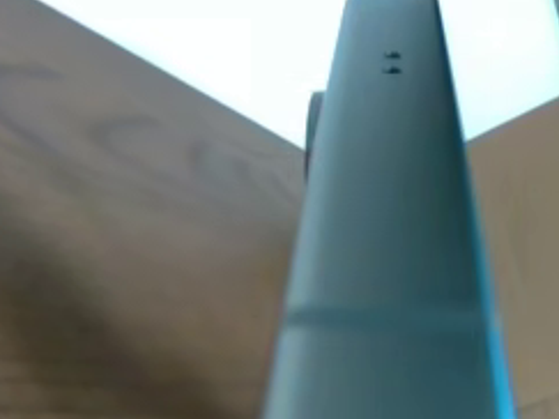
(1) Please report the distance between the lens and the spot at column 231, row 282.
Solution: 0.669 metres
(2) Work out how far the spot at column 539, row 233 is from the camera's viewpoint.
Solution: 1.057 metres
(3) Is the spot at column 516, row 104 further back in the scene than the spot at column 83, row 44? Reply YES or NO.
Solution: YES
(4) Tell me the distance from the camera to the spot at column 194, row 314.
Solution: 0.592 metres
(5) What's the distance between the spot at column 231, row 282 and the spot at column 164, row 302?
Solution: 0.114 metres
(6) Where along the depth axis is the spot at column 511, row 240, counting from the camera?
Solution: 1.075 metres
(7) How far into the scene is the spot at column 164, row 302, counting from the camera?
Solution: 0.564 metres
